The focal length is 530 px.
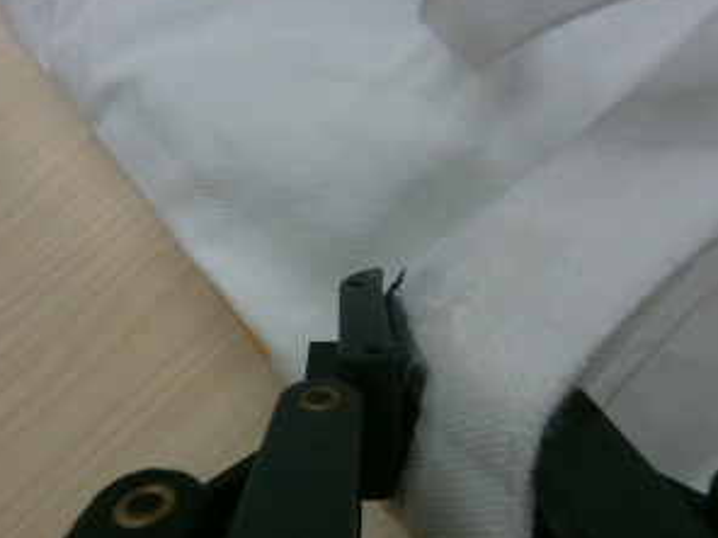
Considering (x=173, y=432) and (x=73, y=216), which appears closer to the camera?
(x=173, y=432)

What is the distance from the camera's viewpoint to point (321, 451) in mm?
61

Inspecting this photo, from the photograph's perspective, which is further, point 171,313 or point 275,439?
point 171,313

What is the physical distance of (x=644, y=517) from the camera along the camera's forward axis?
5.2 centimetres

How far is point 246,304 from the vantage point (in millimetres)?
146

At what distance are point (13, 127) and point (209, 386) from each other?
18.0 cm

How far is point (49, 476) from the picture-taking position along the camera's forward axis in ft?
0.487

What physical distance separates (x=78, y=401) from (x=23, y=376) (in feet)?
0.086

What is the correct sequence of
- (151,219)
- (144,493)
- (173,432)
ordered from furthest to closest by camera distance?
(151,219) → (173,432) → (144,493)

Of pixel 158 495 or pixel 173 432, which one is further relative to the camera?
pixel 173 432

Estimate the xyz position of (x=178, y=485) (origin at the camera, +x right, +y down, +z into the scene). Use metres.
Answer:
(-0.021, 0.025, 0.060)

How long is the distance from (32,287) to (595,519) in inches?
7.80

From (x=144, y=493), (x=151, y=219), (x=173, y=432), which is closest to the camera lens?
(x=144, y=493)

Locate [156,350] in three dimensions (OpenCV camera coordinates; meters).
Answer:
(-0.063, 0.025, 0.162)

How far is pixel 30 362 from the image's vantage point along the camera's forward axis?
0.171m

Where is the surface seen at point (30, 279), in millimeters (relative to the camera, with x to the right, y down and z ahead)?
(-120, 4, 191)

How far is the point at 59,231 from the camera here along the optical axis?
201 millimetres

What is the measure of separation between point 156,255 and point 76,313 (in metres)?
0.033

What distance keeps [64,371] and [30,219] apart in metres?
0.077

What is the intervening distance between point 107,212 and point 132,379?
74 millimetres

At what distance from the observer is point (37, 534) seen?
0.141 metres

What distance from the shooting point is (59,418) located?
0.157 m

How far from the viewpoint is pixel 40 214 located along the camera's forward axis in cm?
20.8
